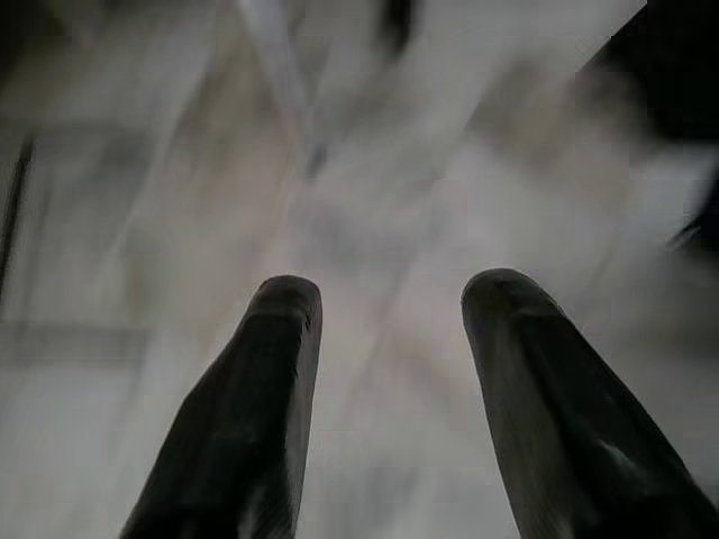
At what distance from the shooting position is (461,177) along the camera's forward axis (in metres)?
0.847

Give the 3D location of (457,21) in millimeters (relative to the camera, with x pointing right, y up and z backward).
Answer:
(204, 538, -985)

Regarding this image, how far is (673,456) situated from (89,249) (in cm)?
104.7

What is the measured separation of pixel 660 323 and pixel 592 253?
6.66 inches

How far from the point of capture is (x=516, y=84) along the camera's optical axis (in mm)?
897

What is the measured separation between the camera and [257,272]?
2.733 feet

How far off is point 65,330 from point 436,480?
732 mm

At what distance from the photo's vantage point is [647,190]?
81.8cm

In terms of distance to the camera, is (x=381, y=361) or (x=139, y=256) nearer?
(x=381, y=361)

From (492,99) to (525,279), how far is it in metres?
0.895

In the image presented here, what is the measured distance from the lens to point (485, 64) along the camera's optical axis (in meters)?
0.927

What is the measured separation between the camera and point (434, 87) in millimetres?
926

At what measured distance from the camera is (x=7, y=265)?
2.676ft

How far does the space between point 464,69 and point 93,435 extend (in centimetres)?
99.5

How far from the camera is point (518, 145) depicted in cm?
85.6

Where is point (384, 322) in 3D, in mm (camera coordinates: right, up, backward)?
(34, -90, -756)

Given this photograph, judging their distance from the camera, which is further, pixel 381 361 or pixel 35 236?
pixel 35 236

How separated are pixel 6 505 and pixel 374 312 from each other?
73.7 centimetres

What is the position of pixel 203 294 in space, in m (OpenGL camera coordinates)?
(-0.296, -0.049, -0.836)

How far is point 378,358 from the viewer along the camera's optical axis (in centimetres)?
73.1

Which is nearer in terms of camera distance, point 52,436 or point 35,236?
point 52,436
